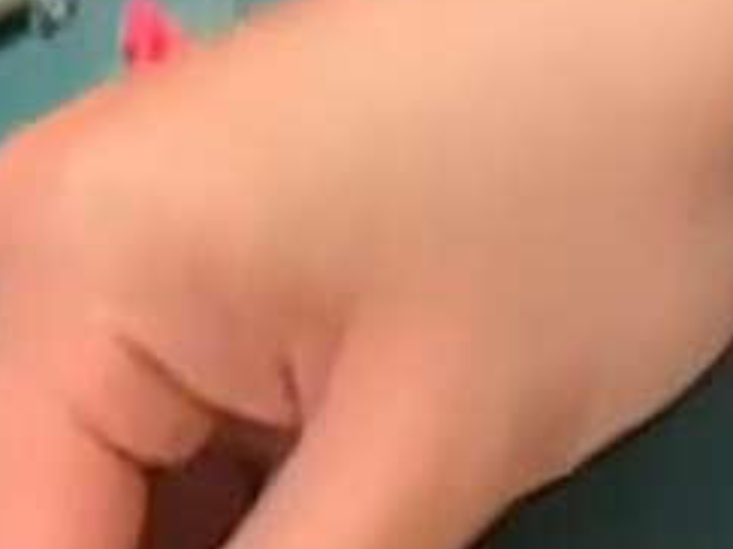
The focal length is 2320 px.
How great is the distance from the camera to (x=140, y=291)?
212 mm

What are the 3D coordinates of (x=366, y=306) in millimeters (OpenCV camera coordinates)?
(0, 3, 213)

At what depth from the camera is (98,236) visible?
21.3 centimetres

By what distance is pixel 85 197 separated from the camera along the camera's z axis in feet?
0.701

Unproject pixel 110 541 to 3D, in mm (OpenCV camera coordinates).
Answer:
(-25, 26, 222)

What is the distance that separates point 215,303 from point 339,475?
0.020 meters

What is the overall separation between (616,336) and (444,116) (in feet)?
0.088

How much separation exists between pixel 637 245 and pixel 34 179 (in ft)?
0.186

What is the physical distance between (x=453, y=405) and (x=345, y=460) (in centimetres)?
1.1

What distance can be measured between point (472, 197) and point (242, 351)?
2.6cm

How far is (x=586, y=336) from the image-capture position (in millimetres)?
216

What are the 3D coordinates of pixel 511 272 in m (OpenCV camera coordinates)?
(0.013, 0.000, 0.213)

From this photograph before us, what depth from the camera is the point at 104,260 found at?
0.697 ft

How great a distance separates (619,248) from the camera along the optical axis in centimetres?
21.5

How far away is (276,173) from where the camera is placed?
0.211 m

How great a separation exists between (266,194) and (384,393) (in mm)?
22

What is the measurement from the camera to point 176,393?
0.716 feet

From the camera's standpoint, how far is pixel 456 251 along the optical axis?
0.212m
